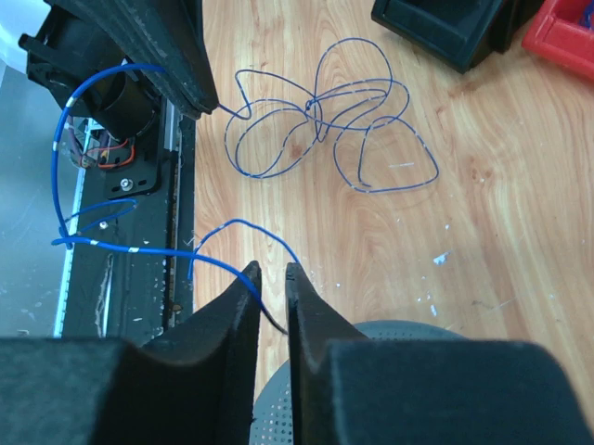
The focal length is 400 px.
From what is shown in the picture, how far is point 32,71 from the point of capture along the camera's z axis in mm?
361

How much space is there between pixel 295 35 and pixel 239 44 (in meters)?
0.072

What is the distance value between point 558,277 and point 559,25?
202 mm

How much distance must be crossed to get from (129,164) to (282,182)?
19.1 centimetres

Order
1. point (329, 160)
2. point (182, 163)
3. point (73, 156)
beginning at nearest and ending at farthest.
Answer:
1. point (329, 160)
2. point (182, 163)
3. point (73, 156)

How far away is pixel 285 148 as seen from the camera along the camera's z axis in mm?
410

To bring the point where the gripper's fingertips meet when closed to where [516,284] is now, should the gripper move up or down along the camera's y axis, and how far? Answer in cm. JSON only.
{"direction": "down", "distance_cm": 2.8}

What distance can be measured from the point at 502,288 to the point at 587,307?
0.182 feet

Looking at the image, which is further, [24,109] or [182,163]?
[24,109]

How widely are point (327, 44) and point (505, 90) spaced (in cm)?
19.3

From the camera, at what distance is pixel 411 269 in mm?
330

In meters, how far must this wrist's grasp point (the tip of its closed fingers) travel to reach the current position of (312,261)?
0.210

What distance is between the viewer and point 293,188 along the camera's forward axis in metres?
0.390

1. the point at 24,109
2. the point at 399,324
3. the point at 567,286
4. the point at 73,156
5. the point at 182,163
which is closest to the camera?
the point at 399,324

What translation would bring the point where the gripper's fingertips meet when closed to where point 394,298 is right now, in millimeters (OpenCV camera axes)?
(87, 43, 176)

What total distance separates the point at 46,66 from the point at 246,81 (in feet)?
0.659

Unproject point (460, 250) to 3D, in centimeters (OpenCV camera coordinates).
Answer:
(13.2, 2.3, 32.4)

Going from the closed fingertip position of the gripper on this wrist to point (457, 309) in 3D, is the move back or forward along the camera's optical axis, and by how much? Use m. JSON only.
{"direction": "forward", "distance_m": 0.160}

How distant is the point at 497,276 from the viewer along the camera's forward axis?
0.309 m

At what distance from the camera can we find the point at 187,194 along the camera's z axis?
43.2cm

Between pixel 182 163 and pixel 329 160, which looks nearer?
pixel 329 160

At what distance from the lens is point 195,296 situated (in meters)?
0.379

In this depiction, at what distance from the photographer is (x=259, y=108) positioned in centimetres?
43.9

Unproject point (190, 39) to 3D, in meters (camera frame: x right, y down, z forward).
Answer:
(-0.038, -0.065, 0.140)

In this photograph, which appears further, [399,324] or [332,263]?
[332,263]

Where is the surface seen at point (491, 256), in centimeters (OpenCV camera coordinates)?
(15.3, 2.7, 31.5)

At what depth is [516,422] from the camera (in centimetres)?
3.0
